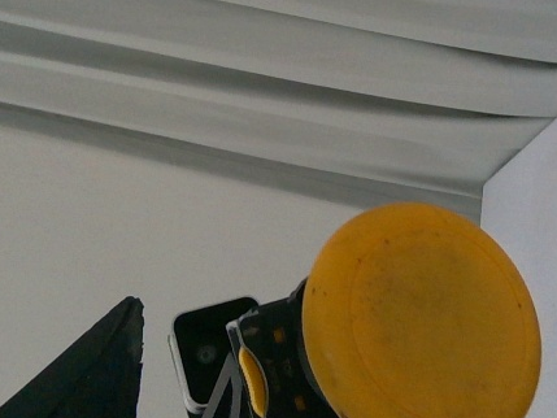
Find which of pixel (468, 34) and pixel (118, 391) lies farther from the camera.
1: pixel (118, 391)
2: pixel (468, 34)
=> 2
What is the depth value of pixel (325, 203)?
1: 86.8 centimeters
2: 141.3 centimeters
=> 1
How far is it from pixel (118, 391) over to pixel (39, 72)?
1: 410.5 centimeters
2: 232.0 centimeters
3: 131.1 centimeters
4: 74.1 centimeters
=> 4
